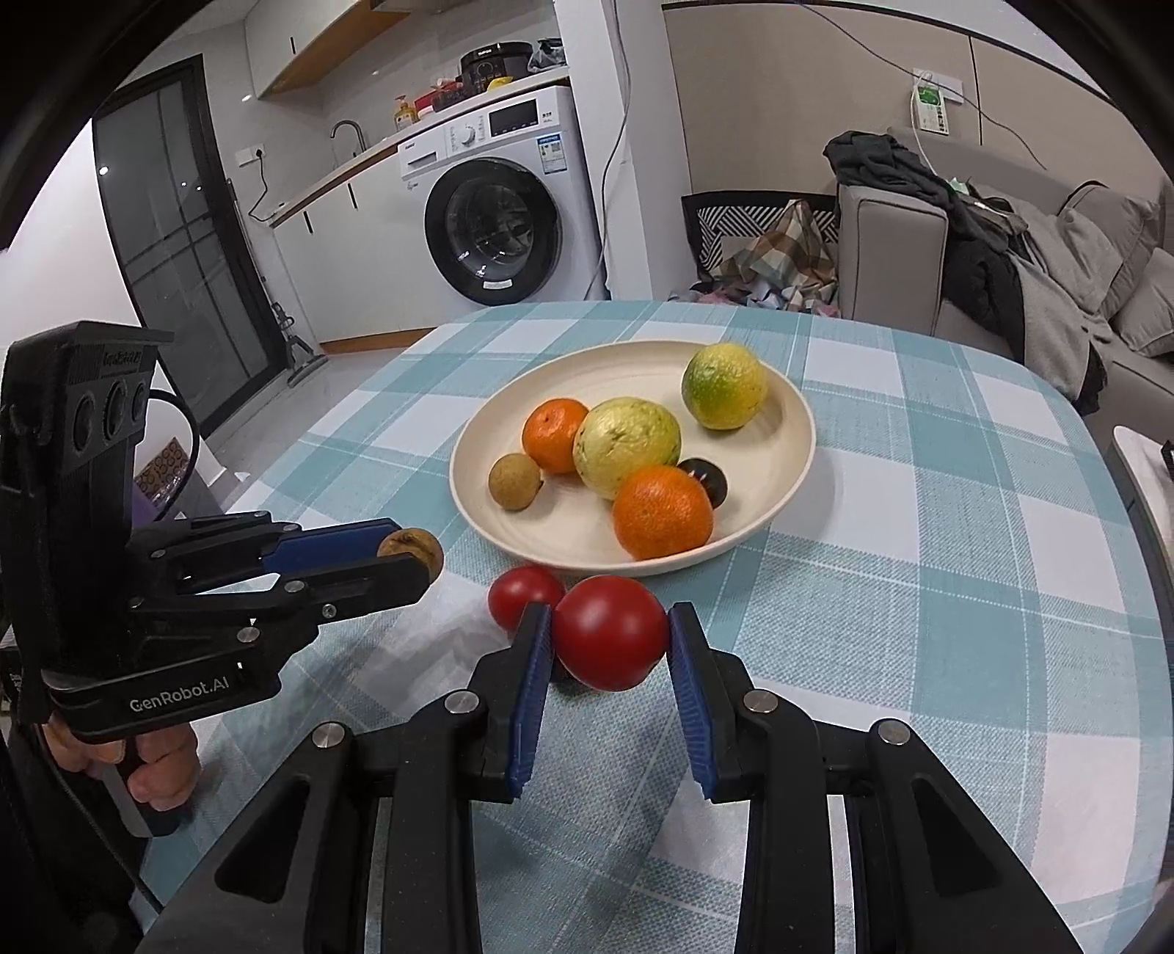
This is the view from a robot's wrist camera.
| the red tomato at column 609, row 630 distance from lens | 10.7 centimeters |
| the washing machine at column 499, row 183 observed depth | 95.6 centimeters |
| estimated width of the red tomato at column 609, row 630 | 2.9 centimeters |
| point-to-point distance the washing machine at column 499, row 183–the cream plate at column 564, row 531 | 118.3 centimeters |
